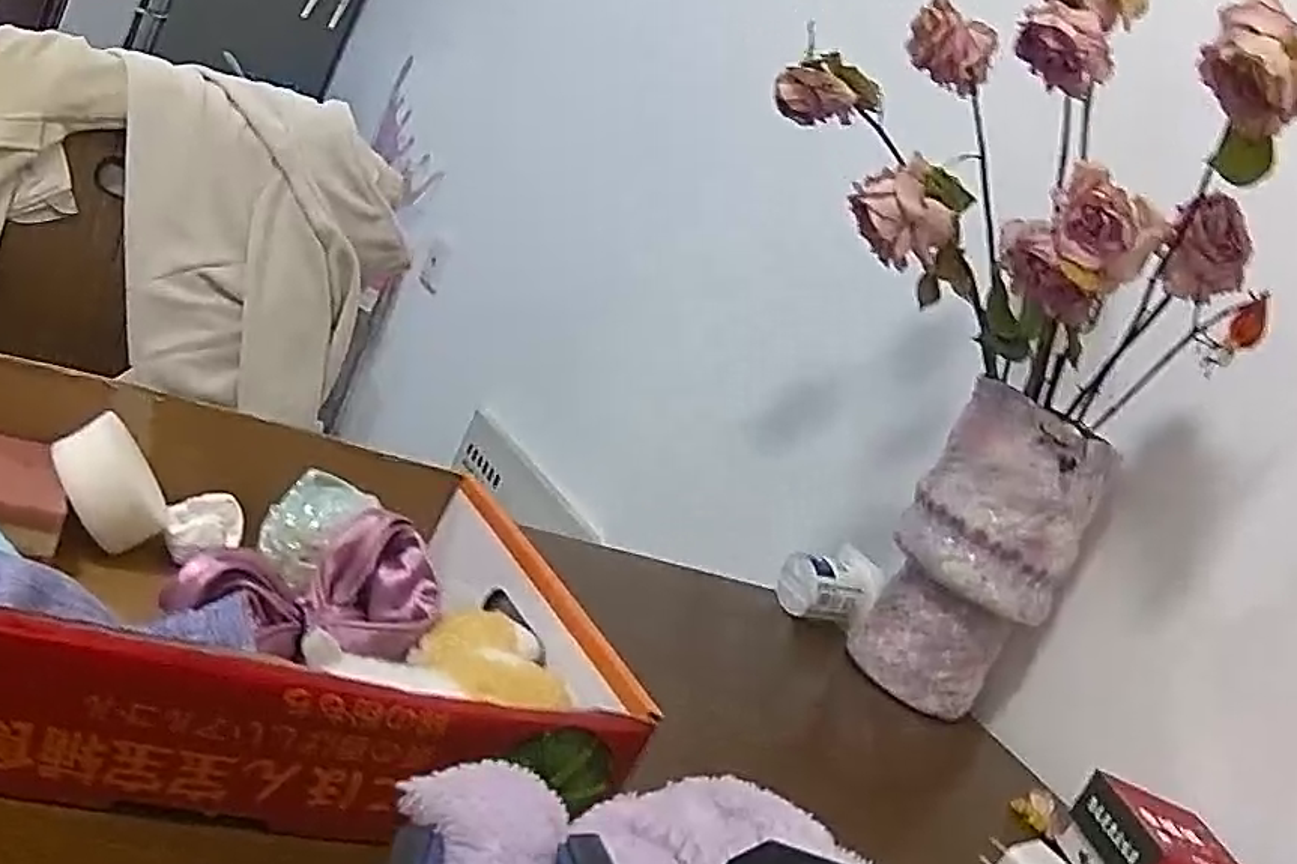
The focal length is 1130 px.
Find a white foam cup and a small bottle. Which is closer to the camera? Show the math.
White foam cup: pixel (105, 483), depth ≈ 46.2 cm
Small bottle: pixel (827, 580), depth ≈ 82.9 cm
Depths: 46.2 < 82.9
Answer: white foam cup
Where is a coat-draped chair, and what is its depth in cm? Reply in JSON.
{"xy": [151, 257], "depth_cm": 103.7}
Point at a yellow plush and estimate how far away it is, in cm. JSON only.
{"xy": [496, 670], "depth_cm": 42.3}
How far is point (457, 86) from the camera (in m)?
1.998
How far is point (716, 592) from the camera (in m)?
0.818
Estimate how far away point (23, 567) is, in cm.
34.9
